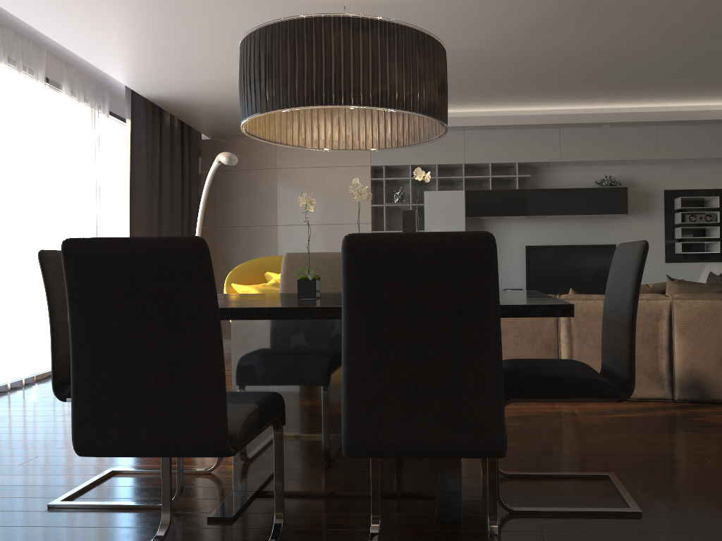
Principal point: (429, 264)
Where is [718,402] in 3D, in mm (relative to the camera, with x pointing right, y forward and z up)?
(1806, 3880, -866)

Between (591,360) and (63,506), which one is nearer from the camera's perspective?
(63,506)

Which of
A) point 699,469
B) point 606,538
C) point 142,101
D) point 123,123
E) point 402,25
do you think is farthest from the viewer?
point 123,123

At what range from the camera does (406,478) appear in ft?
7.81

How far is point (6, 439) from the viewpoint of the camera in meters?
3.25

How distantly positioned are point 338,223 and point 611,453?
17.1ft

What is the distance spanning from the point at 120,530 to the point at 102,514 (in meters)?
0.20

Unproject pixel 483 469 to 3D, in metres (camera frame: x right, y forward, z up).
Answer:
(0.23, 2.68, -0.89)

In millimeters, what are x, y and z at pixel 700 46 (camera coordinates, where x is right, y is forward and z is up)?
(2279, 5206, 1827)

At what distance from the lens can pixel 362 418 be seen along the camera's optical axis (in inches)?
60.2

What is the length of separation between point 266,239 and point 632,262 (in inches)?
237

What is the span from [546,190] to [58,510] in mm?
6064

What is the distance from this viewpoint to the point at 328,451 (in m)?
2.40

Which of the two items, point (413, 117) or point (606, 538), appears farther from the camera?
point (413, 117)

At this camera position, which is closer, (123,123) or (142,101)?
(142,101)

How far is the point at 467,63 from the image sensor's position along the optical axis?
5.54 metres

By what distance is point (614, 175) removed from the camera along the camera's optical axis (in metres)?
7.71

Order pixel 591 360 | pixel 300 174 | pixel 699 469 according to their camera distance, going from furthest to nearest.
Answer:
pixel 300 174, pixel 591 360, pixel 699 469

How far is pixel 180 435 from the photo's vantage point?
1555 mm

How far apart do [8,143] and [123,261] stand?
406 cm

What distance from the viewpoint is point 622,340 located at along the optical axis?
2.22 m

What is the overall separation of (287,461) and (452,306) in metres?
1.28

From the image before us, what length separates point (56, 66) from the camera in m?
5.25
